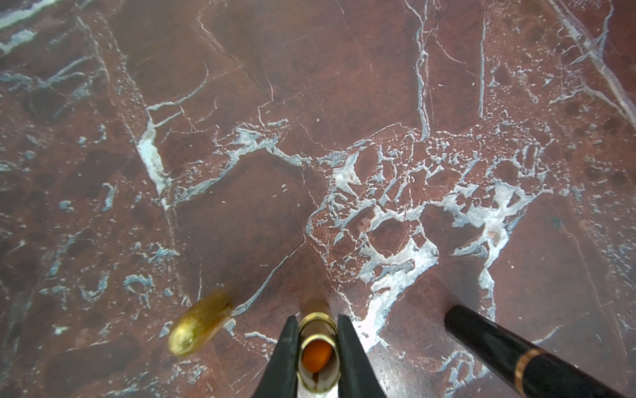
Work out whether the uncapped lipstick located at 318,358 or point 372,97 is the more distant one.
Point 372,97
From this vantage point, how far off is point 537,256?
5.6 inches
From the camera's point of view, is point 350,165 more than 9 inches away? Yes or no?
No
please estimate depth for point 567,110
6.0 inches
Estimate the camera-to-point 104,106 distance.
5.5 inches
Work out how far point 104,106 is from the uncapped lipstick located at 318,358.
7.2 inches
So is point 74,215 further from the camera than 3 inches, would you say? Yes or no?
Yes
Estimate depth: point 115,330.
5.1 inches
